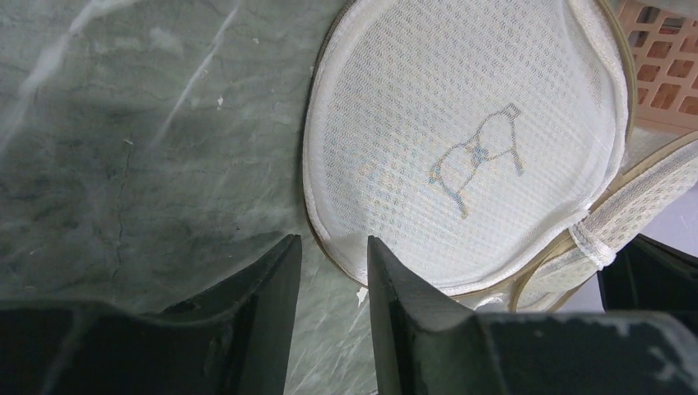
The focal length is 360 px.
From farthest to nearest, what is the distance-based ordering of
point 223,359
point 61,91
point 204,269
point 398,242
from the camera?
point 398,242
point 204,269
point 61,91
point 223,359

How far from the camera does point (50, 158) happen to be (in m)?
0.091

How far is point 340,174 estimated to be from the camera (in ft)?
0.487

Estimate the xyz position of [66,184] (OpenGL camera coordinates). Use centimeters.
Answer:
(-7.7, 0.4, -9.6)

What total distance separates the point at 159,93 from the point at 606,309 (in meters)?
0.346

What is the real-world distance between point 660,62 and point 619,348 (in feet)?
1.353

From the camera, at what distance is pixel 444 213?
17.6 cm

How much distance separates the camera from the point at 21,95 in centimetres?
8.3

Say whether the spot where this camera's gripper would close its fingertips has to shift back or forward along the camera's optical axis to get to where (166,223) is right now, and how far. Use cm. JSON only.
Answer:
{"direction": "back", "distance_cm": 3.0}

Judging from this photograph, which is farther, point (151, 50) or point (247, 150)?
point (247, 150)

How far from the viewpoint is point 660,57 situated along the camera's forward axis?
32.0 centimetres

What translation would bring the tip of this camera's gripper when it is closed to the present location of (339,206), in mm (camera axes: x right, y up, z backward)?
(2, 15, -5)

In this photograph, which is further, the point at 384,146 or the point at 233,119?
the point at 384,146

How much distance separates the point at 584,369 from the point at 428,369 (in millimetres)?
27

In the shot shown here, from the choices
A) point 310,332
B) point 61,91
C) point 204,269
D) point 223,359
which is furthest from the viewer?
point 310,332

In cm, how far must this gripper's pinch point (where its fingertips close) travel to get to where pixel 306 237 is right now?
2.6

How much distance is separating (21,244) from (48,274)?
0.039 ft

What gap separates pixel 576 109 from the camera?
0.604ft

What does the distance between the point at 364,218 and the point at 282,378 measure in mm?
74

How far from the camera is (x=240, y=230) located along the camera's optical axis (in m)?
0.142

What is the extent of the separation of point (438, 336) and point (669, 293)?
308 mm

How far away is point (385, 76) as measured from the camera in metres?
0.142

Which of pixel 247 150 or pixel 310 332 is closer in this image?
pixel 247 150

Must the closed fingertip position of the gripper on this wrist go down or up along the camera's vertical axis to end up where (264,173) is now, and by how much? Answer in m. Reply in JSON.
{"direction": "up", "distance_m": 0.028}

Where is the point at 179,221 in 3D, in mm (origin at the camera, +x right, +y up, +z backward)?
(-59, -8, -123)

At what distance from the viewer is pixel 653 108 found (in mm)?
326

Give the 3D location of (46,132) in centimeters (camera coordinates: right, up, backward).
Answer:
(-7.6, 1.7, -8.9)
